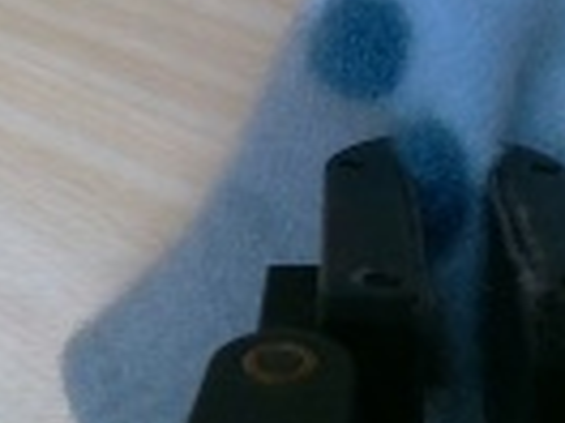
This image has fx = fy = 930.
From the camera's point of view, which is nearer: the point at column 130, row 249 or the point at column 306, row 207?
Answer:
the point at column 306, row 207
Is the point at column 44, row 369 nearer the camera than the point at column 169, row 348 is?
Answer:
nope
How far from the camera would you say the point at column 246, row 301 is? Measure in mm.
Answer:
108 mm
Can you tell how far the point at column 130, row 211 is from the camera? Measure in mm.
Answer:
144 mm
